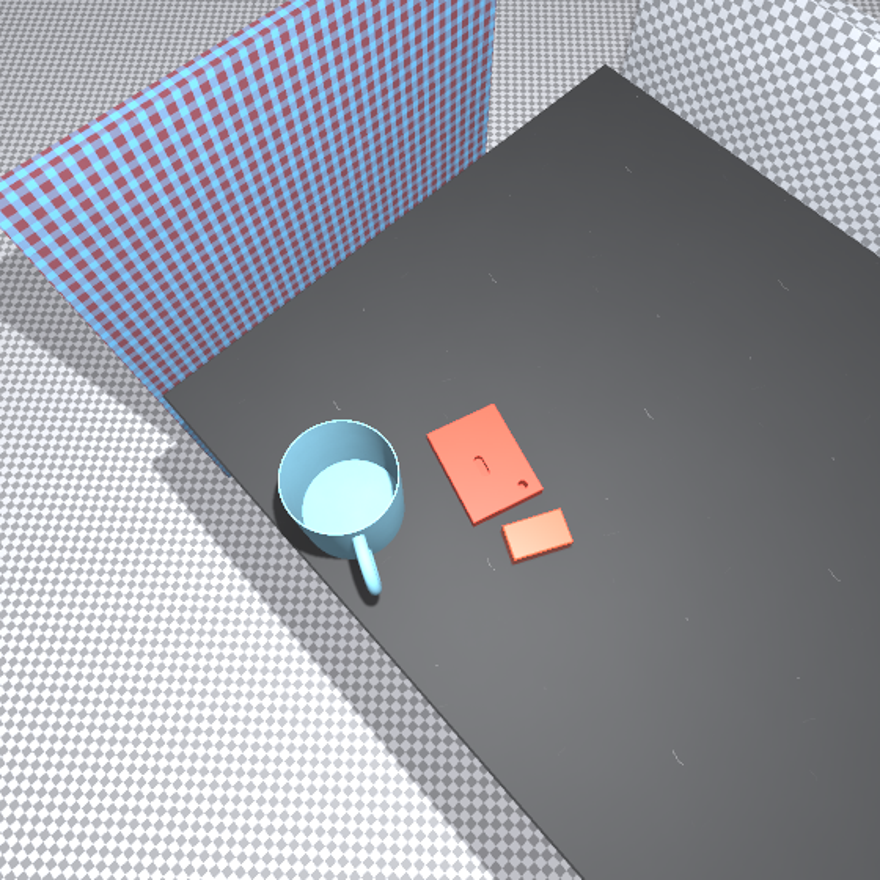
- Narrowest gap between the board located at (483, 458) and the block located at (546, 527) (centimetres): 1.4 cm
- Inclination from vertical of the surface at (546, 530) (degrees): 90 deg
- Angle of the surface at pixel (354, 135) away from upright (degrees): 0 deg
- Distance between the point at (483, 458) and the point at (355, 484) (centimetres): 11.2 cm
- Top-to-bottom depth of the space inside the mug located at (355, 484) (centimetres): 8.2 cm
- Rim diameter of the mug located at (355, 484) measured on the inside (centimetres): 8.8 cm
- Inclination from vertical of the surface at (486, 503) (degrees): 90 deg
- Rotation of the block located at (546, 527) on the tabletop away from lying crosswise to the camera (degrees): 17 deg
